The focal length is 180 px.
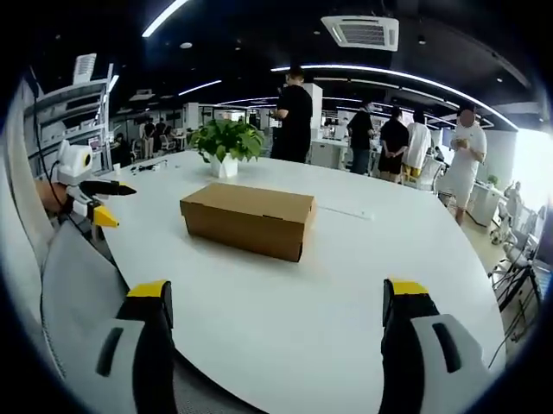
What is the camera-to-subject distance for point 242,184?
80.2cm

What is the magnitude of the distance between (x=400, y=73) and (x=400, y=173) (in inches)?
101.83

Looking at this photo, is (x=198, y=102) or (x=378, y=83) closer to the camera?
(x=378, y=83)

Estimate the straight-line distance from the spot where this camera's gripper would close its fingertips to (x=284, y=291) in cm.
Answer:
19.3

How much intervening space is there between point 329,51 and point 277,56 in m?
1.170

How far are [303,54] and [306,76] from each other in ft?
5.405

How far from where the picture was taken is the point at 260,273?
0.333 metres

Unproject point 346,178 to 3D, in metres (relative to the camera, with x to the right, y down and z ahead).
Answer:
(0.385, -0.137, 0.950)

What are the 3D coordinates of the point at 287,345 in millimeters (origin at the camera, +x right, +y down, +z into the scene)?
(15, 199, 197)

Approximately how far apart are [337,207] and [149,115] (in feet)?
22.743

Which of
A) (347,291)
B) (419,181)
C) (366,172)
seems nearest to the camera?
(347,291)

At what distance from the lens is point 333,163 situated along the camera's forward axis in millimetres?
3180

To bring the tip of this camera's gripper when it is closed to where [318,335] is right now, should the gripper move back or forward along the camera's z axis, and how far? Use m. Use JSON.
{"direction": "forward", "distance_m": 0.082}

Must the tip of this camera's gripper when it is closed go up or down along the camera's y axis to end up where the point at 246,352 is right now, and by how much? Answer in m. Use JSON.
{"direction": "down", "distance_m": 0.147}

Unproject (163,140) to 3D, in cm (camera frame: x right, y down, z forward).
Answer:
(-353.9, -200.1, 467.8)

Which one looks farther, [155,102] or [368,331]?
[155,102]

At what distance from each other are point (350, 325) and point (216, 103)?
713.8 centimetres

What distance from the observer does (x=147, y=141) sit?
13.807 feet

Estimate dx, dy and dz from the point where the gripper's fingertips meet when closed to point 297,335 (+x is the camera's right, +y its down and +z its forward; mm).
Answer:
(20, 136, 86)

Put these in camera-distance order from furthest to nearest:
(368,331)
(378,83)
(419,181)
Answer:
(378,83) > (419,181) > (368,331)

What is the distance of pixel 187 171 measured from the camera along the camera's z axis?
1020 mm

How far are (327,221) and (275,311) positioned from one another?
1.094 feet

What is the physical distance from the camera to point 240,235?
38.0cm

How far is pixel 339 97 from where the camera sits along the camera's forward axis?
5325 mm

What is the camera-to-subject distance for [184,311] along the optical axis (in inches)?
9.09

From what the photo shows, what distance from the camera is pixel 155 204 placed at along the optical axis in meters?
0.582

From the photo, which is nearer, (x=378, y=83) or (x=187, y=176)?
(x=187, y=176)
